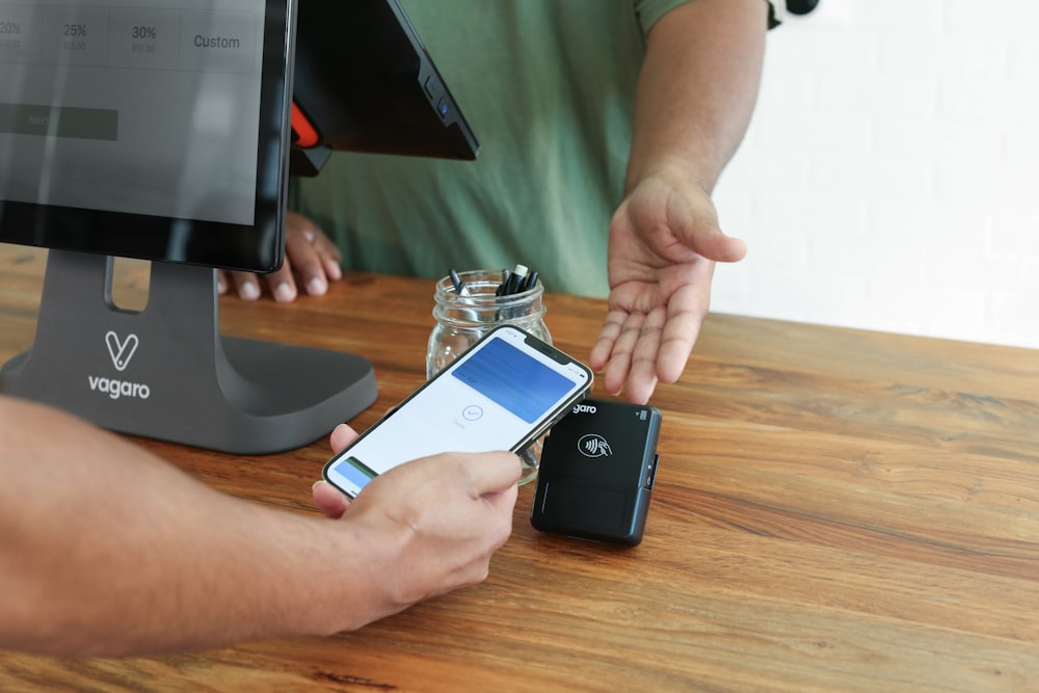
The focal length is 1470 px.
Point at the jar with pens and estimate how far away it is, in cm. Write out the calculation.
Location: (480, 317)
Opposite edges: (476, 269), (522, 483)
Span in pixels = sqrt((522 - 476)^2 + (483 - 269)^2) = 219 px
Physical span: about 14.0 cm
Depth = focal length * physical span / span in pixels = 1470 * 14.0 / 219 = 94.0 cm
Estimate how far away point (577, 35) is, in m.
1.326
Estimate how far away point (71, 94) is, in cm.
92.2
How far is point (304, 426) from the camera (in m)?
0.941
